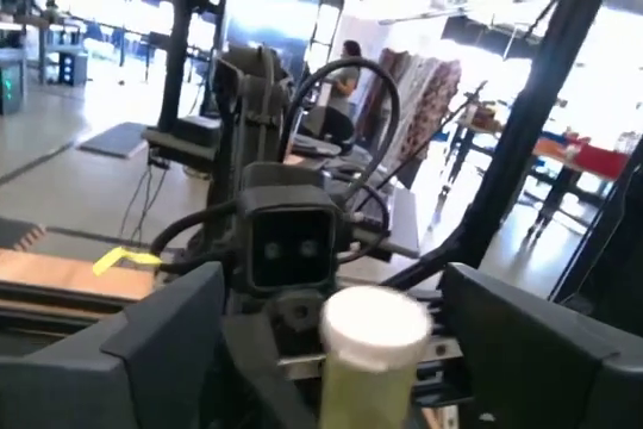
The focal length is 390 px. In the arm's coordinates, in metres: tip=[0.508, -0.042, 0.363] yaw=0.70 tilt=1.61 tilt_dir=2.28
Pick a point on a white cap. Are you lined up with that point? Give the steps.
White cap: at (376, 321)
Spot straight below the gripper: (297, 402)
Offset right in the picture ≈ 0.009 m
Offset up in the picture ≈ -0.017 m (measured parallel to the ground, though from here the point appears above the landing spot)
Picture right, in the arm's axes = (cos(yaw), sin(yaw)) = (cos(0.70), sin(0.70)) = (0.765, 0.644)
Picture up, in the arm's axes = (-sin(yaw), cos(yaw)) = (-0.644, 0.765)
Move = offset right * picture right + offset up * picture up = 0.009 * (0.765, 0.644) + (-0.017) * (-0.644, 0.765) = (0.018, -0.007) m
Target = tip + move = (0.508, -0.042) + (0.018, -0.007) = (0.526, -0.049) m
Distance to move = sqrt(0.018^2 + (-0.007)^2) = 0.019 m
Lined up (within 0.02 m)? 0.019 < 0.02, so yes
